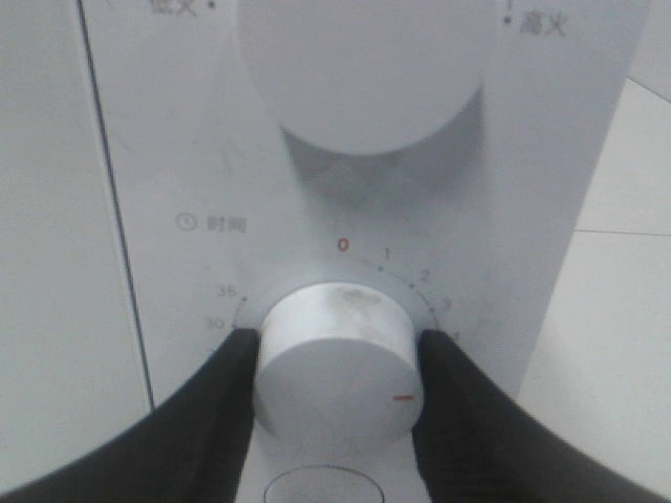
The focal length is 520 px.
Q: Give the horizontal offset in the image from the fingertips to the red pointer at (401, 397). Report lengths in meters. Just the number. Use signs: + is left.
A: -0.013
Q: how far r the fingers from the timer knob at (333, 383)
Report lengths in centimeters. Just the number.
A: 1.5
